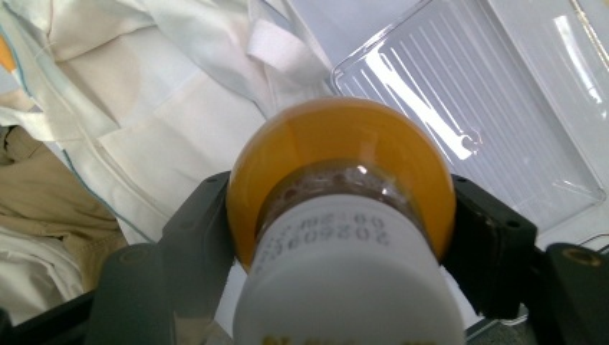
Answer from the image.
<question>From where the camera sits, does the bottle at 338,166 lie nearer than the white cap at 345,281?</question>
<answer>No</answer>
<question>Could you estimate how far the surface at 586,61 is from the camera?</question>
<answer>27.6 cm</answer>
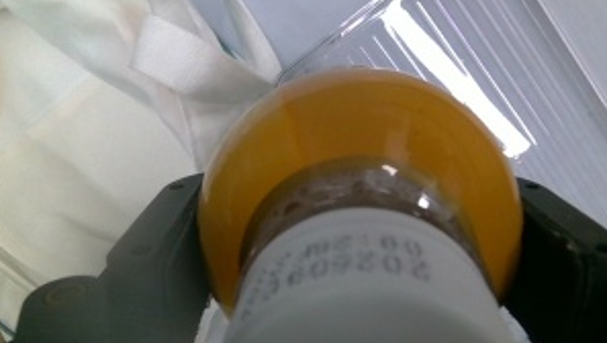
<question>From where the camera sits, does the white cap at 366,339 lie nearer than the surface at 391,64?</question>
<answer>Yes</answer>
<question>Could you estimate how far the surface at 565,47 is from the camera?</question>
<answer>27.0 cm</answer>
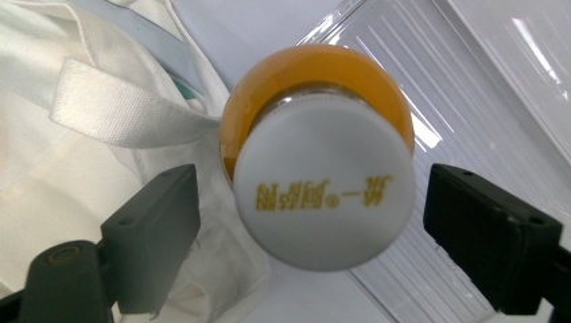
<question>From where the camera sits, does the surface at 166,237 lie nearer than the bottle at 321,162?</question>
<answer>No</answer>
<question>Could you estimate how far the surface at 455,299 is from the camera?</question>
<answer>23.6 cm</answer>
